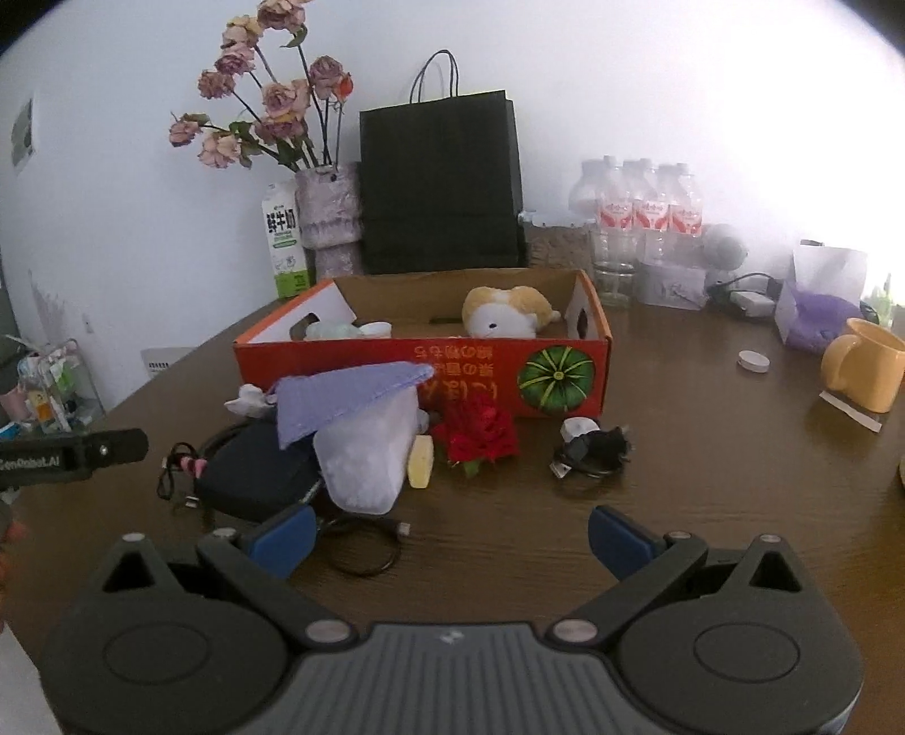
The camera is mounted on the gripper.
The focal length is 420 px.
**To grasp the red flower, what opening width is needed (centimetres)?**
About 5.3 cm

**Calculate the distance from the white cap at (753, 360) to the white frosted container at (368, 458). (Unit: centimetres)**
About 42.1 cm

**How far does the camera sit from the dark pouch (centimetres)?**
About 22.7 cm

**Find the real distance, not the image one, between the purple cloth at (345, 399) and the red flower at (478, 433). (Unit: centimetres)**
About 9.4 cm

